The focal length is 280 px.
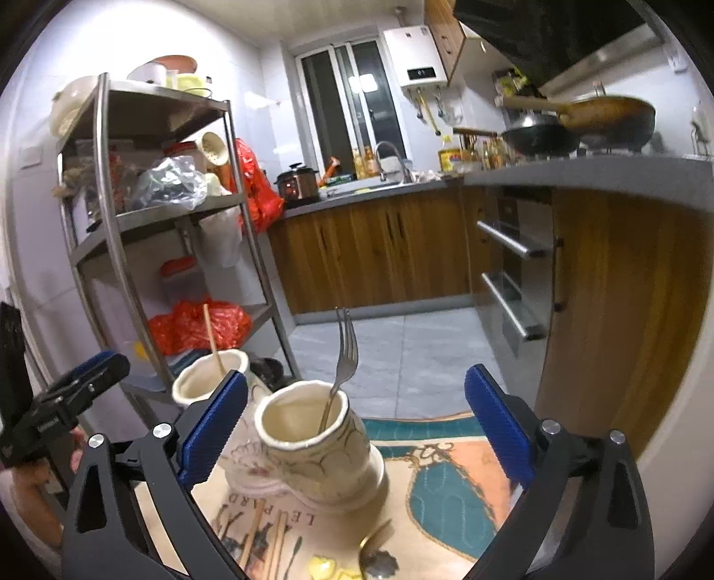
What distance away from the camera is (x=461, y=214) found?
1.43 m

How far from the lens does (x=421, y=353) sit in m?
1.33

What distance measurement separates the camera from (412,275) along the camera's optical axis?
162.6 cm

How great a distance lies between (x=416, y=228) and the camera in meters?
1.51

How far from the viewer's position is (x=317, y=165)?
211.9 centimetres

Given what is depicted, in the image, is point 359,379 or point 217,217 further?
point 359,379

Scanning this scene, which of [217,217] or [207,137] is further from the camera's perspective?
[207,137]

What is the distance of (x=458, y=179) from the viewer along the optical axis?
4.230ft

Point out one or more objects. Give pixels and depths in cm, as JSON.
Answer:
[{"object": "double holder", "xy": [313, 451], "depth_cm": 17.4}]

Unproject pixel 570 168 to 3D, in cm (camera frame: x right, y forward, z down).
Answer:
(30.5, 27.4, -18.1)

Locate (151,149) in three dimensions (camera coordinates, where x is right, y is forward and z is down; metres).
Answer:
(-0.843, 0.767, -0.593)

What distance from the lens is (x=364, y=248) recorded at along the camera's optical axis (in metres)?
1.62

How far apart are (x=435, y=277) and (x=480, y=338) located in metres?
0.47

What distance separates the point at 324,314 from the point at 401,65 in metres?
1.90

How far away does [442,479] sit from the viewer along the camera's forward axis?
0.22m

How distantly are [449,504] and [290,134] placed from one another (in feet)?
7.36

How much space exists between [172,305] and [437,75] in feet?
6.89

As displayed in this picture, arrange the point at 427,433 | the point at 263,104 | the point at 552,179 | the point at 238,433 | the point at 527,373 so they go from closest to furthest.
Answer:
the point at 238,433 → the point at 427,433 → the point at 552,179 → the point at 527,373 → the point at 263,104
